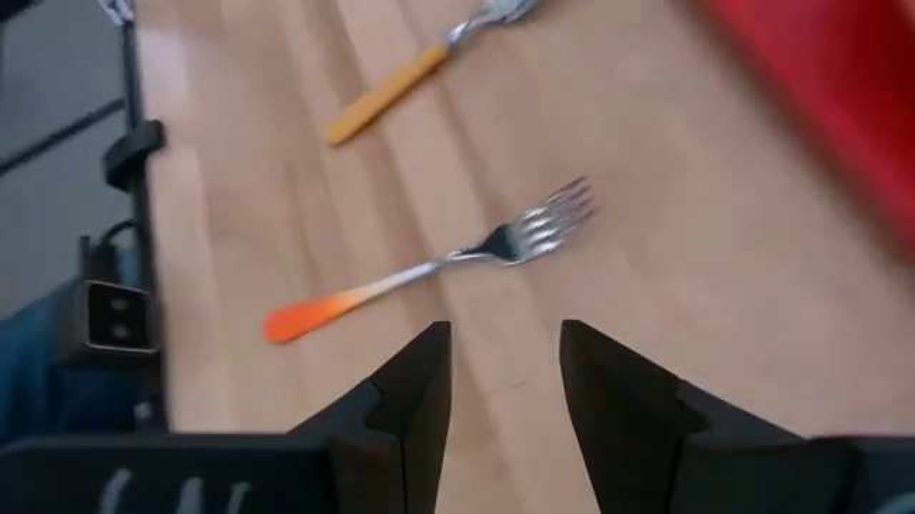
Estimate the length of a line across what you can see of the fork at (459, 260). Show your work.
Real span ~ 19.6 cm
Endpoints: (272, 342), (591, 203)
Apparent span = sqrt((591 - 272)**2 + (342 - 203)**2) = 348 px
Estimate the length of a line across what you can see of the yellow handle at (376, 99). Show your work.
Real span ~ 9.6 cm
Endpoints: (327, 139), (445, 45)
Apparent span = sqrt((445 - 327)**2 + (139 - 45)**2) = 151 px
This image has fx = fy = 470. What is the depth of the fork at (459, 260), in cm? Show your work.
Depth = focal length * real span / apparent span = 470 * 19.6 / 348 = 26.5 cm
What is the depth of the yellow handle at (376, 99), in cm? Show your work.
Depth = focal length * real span / apparent span = 470 * 9.6 / 151 = 29.9 cm
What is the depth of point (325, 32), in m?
0.338
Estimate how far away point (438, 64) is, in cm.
29.8
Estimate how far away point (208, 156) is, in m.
0.338
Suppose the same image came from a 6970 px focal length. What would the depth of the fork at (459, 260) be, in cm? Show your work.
Depth = focal length * real span / apparent span = 6970 * 19.6 / 348 = 392.6 cm
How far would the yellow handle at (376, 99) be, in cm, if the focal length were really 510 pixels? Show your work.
Depth = focal length * real span / apparent span = 510 * 9.6 / 151 = 32.4 cm
